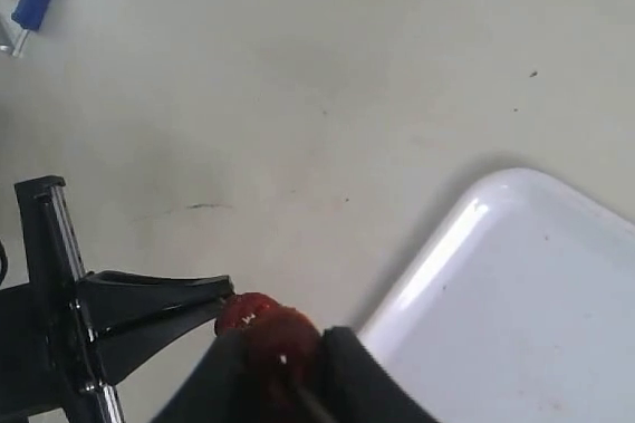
Would a 7 centimeters advance of the TCP along its approach vector fall short of the white tray at (504, 328)?
(A) No
(B) Yes
(B)
Looking at the image, how far left or right of the fingertips is the white tray at (504, 328)?
(A) 10.7 centimeters to the left
(B) 10.7 centimeters to the right
(B)
